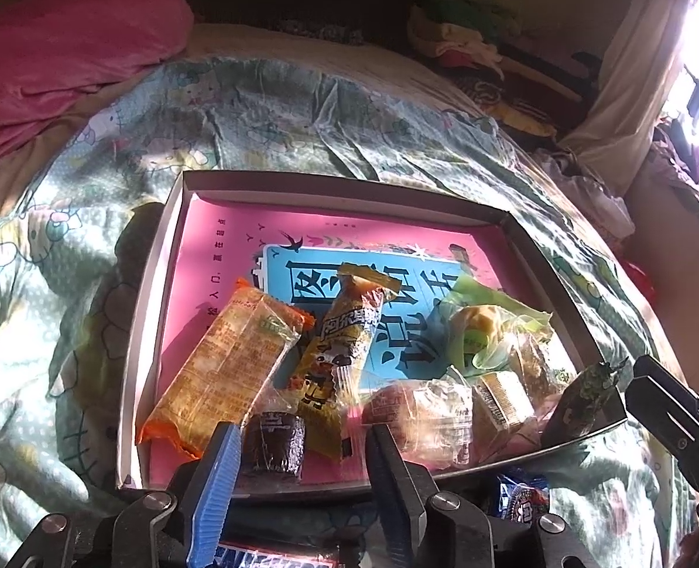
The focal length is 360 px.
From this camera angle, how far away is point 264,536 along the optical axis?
11.5 cm

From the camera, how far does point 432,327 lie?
0.233 metres

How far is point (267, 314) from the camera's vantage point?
176 millimetres

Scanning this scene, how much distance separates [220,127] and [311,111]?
0.161 metres

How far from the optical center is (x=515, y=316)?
0.218 metres

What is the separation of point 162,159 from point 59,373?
22.6cm

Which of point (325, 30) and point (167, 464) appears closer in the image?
point (167, 464)

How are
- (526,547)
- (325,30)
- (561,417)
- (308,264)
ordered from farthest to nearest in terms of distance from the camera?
1. (325,30)
2. (308,264)
3. (561,417)
4. (526,547)

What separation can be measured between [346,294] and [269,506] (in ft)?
0.393

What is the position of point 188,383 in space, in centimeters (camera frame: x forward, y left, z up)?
(13.8, 6.8, -4.1)

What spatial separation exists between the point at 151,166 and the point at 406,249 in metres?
0.233

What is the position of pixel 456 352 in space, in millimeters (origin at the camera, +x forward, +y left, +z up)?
(208, -65, -39)

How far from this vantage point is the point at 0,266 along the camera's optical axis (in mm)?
163

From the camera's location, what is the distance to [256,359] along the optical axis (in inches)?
6.26

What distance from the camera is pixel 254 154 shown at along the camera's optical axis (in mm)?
347

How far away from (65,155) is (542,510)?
0.489m

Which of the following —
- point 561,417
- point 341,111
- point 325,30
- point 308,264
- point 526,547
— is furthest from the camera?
point 325,30

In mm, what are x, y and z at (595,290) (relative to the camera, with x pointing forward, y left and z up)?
(322, -263, 4)

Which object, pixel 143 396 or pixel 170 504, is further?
pixel 143 396

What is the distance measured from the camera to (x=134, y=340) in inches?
5.62

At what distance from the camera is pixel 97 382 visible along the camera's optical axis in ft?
0.483

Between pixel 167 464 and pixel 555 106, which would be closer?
pixel 167 464

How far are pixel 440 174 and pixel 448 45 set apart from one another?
1.319 metres
